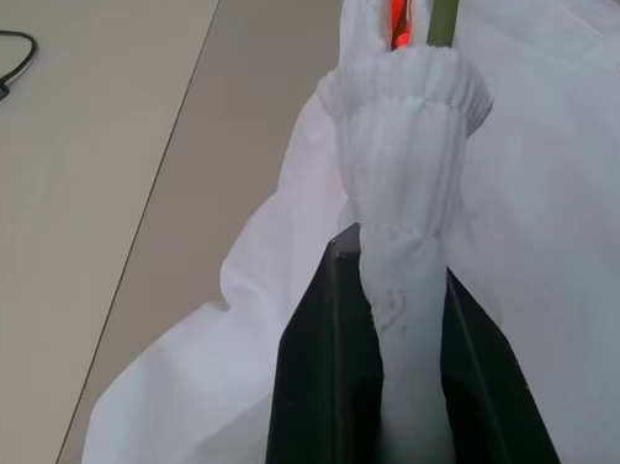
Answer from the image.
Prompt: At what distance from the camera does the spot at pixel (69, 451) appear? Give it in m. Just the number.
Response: 0.244

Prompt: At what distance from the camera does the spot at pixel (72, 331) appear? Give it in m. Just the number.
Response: 0.293

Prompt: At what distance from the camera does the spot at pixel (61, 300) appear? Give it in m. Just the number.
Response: 0.309

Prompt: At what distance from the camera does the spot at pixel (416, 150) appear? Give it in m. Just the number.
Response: 0.064

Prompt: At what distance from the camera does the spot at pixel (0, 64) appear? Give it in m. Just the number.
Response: 0.509

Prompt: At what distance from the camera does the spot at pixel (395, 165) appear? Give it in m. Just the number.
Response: 0.064

